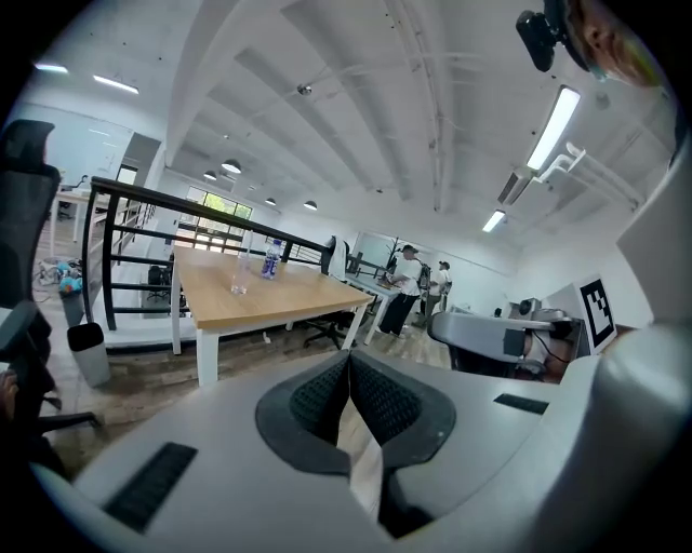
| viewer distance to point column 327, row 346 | 1.75 meters |
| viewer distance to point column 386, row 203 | 5.53 meters |
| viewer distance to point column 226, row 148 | 3.94 meters |
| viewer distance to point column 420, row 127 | 2.27 meters |
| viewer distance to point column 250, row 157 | 4.61 meters |
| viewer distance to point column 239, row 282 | 0.53 meters |
